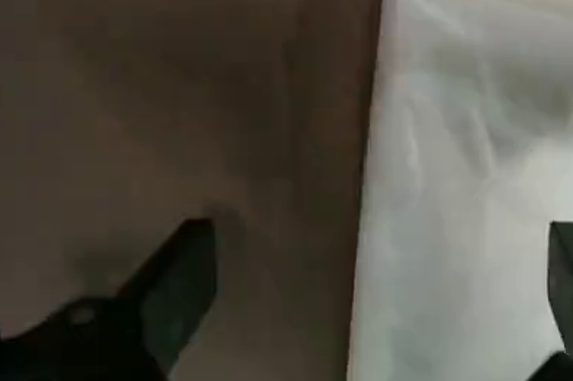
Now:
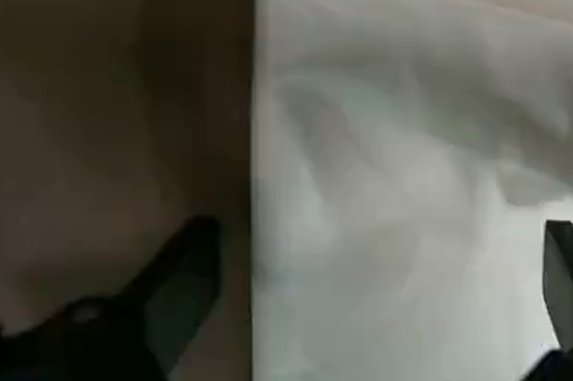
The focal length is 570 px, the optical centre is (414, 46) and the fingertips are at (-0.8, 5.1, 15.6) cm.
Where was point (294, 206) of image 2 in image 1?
[399, 186]
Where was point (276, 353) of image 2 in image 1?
[374, 310]
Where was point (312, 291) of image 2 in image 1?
[409, 255]
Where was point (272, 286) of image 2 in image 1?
[375, 252]
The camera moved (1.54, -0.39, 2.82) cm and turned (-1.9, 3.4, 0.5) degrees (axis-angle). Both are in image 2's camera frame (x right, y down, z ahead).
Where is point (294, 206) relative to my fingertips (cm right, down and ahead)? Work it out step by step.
Same point in image 1: (399, 186)
Lens distortion: small
Corrected for the turn = (399, 186) rotated by (1.9, -3.4, -0.5) degrees = (366, 167)
Parallax in x = 366 − 294 = 72 px
Pixels from centre = 366 − 414 = -48 px
Depth = (focal length × move right − pixels from centre × move ahead) / parallax = (570 × 1.54 − (-48) × 2.82) / 72 = (877.8 − (-135.36)) / 72 = 1013.16 / 72 = 14.1 cm
Right of the camera = (x − centre x) × depth / focal length = (294 − 414) × 14.1 / 570 = -3.0 cm
Down from the camera = (y − centre y) × depth / focal length = (206 − 46) × 14.1 / 570 = 4.0 cm
Offset = (right, down, depth) − fingertips = (-3.0, 4.0, 14.1) − (-0.8, 5.1, 15.6) = (-2.2, -1.1, -1.5) cm
Would the fingertips close on that exact spot? maybe
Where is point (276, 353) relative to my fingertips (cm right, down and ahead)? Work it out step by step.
Same point in image 1: (374, 310)
Lens distortion: small
Corrected for the turn = (374, 310) rotated by (1.9, -3.4, -0.5) degrees = (343, 289)
Parallax in x = 343 − 276 = 67 px
Pixels from centre = 343 − 414 = -71 px
Depth = (focal length × move right − pixels from centre × move ahead) / parallax = (570 × 1.54 − (-71) × 2.82) / 67 = (877.8 − (-200.22)) / 67 = 1078.02 / 67 = 16.1 cm
Right of the camera = (x − centre x) × depth / focal length = (276 − 414) × 16.1 / 570 = -3.9 cm
Down from the camera = (y − centre y) × depth / focal length = (353 − 46) × 16.1 / 570 = 8.7 cm
Offset = (right, down, depth) − fingertips = (-3.9, 8.7, 16.1) − (-0.8, 5.1, 15.6) = (-3.1, 3.6, 0.5) cm
Would the fingertips close on that exact spot? no
